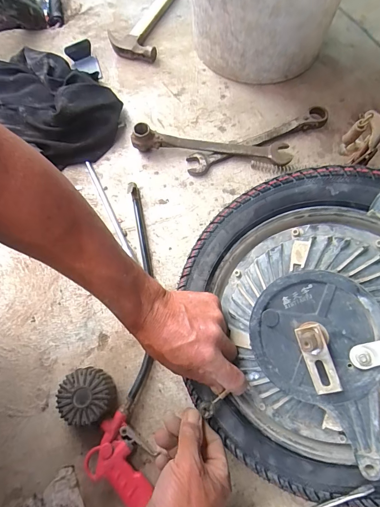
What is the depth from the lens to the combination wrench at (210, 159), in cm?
58.1
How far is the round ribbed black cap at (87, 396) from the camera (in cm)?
43.1
